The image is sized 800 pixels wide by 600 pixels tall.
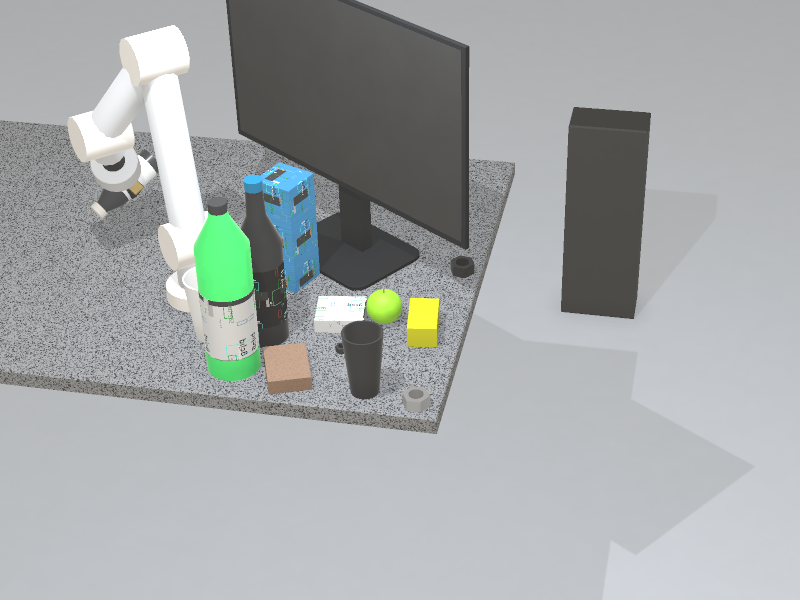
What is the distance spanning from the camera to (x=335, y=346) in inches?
100.82

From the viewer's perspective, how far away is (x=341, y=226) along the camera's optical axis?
9.224ft

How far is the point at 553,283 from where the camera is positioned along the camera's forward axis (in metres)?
4.332

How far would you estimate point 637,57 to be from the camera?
5.505 m

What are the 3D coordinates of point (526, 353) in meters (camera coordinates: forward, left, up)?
(4.064, -0.332, -0.140)

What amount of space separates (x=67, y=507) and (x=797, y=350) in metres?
1.898

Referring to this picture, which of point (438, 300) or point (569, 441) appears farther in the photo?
point (569, 441)

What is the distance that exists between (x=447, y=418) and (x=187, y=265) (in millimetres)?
1359

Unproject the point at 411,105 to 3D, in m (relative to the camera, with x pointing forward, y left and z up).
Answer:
(2.505, -0.019, 0.315)

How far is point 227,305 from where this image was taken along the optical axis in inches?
95.40

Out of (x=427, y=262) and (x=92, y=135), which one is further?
(x=427, y=262)

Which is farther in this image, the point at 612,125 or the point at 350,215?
the point at 612,125

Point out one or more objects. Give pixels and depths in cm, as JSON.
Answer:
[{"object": "cup", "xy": [363, 357], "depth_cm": 240.2}, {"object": "box", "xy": [338, 312], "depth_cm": 261.3}]

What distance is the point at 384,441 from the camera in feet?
12.405

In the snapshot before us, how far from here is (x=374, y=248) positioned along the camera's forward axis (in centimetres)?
280.7

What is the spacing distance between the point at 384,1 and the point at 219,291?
3.739 metres

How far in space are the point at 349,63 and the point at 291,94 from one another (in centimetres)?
19.4

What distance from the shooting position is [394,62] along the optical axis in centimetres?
249.1
